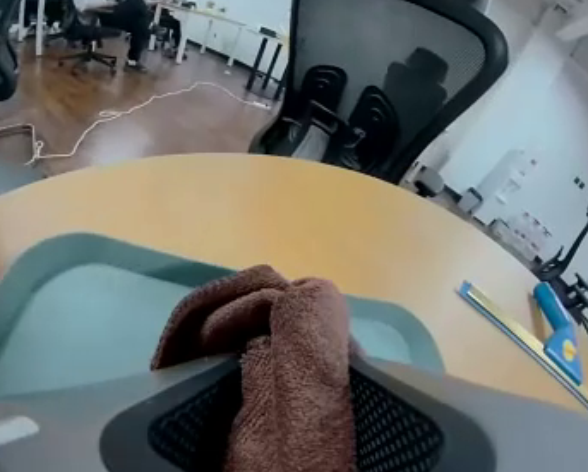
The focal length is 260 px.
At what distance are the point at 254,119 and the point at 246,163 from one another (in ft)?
8.652

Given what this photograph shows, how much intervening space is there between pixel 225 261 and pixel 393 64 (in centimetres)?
56.4

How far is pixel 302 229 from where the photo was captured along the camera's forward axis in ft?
0.703

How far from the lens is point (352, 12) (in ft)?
1.499

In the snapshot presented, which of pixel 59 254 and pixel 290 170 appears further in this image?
pixel 290 170

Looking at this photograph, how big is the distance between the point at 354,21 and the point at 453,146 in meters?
3.454

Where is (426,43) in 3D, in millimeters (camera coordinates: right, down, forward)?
(258, -377, 403)

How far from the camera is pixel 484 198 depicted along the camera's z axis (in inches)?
121.63

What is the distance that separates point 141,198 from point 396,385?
184 millimetres

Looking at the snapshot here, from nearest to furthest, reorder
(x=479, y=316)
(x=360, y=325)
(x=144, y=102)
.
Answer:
(x=360, y=325) → (x=479, y=316) → (x=144, y=102)

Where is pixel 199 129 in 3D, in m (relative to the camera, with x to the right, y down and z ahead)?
(-0.799, -0.895, 2.033)

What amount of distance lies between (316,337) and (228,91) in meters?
3.471

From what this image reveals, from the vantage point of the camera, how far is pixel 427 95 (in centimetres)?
46.4

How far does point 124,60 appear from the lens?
2.584m

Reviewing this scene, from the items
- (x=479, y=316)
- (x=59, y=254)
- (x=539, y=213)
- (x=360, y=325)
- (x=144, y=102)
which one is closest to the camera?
(x=59, y=254)

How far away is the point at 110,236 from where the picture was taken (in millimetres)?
137

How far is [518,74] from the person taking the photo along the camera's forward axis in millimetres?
2324

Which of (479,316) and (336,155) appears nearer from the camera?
(479,316)

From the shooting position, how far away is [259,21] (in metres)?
3.250

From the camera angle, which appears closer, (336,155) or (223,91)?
(336,155)

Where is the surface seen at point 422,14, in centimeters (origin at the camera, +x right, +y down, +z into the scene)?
(24.2, -41.9, 36.8)

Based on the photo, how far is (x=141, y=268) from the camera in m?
0.130

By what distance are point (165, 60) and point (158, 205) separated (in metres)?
4.142
